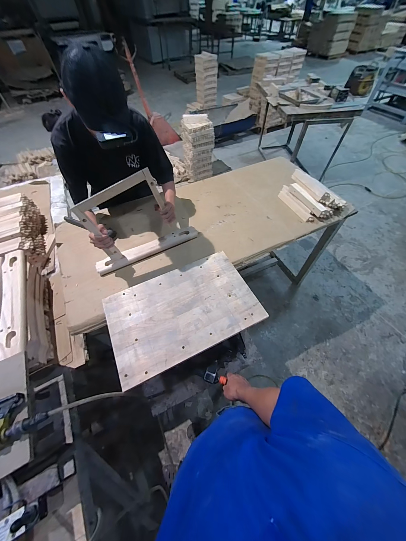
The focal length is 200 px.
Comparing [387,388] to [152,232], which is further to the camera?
[387,388]

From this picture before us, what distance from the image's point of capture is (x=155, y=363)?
0.66 meters

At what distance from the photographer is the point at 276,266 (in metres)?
1.86

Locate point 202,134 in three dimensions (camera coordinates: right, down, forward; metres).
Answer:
(-0.001, -1.425, 2.087)

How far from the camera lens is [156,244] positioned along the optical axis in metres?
0.95

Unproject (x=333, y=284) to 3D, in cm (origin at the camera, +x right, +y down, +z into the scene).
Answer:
(116.0, 12.4, 176.6)

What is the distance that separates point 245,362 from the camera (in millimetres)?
804

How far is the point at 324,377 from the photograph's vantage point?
1.34 m

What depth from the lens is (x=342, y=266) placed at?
185.4 centimetres

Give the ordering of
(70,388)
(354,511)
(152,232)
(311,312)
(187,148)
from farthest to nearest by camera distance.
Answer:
1. (187,148)
2. (311,312)
3. (152,232)
4. (70,388)
5. (354,511)

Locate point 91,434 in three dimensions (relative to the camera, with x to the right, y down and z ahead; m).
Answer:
(-0.641, 0.942, 1.142)

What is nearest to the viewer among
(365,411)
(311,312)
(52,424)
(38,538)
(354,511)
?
(354,511)

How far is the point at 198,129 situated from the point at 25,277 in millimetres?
2031

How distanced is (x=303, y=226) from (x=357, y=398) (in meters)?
1.16

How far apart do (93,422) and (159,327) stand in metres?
0.97

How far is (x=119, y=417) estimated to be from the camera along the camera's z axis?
1.10 m

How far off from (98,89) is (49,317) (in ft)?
2.86

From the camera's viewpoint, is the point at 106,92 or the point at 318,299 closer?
the point at 106,92

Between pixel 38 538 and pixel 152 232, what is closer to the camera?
pixel 38 538

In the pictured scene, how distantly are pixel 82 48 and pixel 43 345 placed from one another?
94.0 centimetres

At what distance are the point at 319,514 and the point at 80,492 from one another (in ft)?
2.12

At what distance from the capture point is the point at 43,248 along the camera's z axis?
104.5cm

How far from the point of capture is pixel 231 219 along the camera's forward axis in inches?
42.73
